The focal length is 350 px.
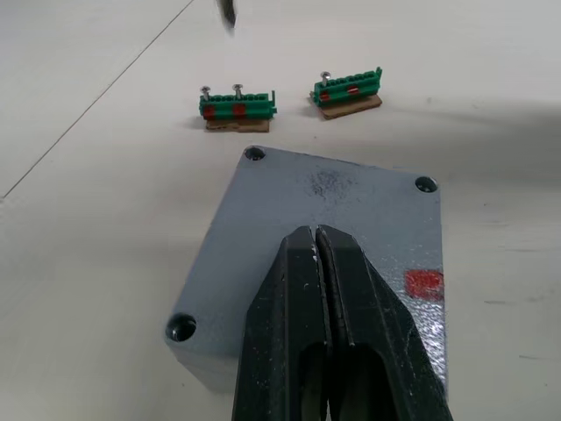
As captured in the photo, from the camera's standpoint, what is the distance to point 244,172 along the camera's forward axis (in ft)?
0.413

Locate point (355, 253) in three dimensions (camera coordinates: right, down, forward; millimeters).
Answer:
(18, 10, 83)

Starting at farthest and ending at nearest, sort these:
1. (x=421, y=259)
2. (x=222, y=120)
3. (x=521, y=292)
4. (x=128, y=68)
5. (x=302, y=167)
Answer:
(x=128, y=68), (x=222, y=120), (x=521, y=292), (x=302, y=167), (x=421, y=259)

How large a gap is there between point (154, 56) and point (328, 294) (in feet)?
0.900

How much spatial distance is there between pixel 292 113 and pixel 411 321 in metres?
0.191

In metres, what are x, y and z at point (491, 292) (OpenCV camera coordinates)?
(0.096, 0.037, 0.155)

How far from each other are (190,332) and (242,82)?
0.677 ft

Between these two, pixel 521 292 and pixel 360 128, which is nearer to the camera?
pixel 521 292

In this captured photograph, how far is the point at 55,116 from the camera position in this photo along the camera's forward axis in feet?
0.762

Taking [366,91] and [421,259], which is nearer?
[421,259]

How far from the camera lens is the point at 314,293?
67mm

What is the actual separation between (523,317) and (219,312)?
13.5cm

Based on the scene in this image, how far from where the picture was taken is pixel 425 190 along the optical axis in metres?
0.121

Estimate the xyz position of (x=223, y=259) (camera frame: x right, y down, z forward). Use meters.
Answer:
(-0.017, 0.015, 0.103)

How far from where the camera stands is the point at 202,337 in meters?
0.088

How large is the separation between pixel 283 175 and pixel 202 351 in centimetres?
6.4

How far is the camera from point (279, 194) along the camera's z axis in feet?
0.391

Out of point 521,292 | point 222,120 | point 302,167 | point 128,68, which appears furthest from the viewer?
point 128,68

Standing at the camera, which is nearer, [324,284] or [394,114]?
[324,284]

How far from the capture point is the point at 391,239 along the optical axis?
0.354 feet

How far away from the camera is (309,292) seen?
0.068m

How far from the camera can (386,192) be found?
120 millimetres

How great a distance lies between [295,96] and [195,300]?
7.35 inches
